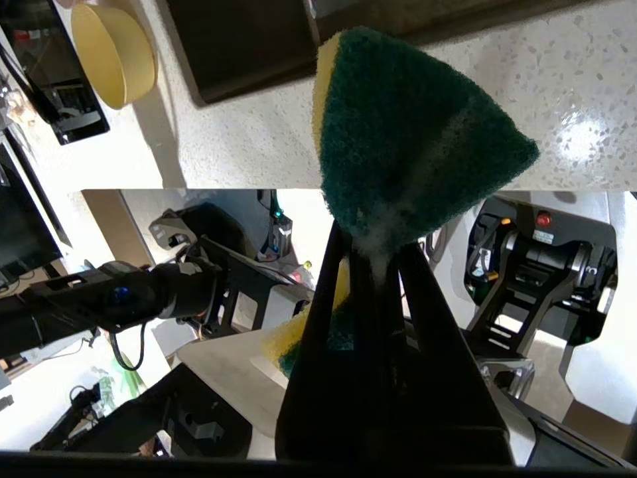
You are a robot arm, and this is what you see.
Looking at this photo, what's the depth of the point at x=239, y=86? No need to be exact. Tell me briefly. The camera depth at the point at x=239, y=86 is 536 mm.
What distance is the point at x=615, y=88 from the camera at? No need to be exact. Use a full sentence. In camera coordinates, the point at x=615, y=88 has a depth of 215 mm.
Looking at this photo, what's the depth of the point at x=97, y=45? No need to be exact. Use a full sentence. The z-distance from the camera to the point at x=97, y=45 is 539 mm.
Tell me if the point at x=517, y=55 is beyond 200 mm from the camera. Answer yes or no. yes
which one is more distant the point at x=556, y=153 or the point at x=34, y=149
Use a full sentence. In terms of distance to the camera, between the point at x=556, y=153 and the point at x=34, y=149 the larger belongs to the point at x=34, y=149.
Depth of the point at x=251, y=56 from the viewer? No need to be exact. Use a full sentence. The point at x=251, y=56 lies at roughly 548 mm from the camera.
